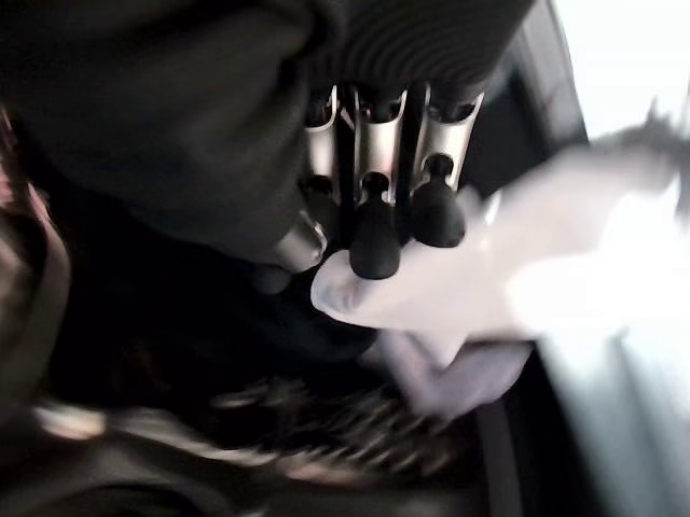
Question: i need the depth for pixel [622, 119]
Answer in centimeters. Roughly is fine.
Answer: approximately 18 centimeters

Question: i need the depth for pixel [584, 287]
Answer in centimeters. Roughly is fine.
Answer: approximately 16 centimeters

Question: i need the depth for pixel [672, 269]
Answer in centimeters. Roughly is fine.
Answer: approximately 16 centimeters

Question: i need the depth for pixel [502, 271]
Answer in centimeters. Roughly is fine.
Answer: approximately 15 centimeters

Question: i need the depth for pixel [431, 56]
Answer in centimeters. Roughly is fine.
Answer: approximately 6 centimeters

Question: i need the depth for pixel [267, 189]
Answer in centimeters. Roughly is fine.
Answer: approximately 7 centimeters

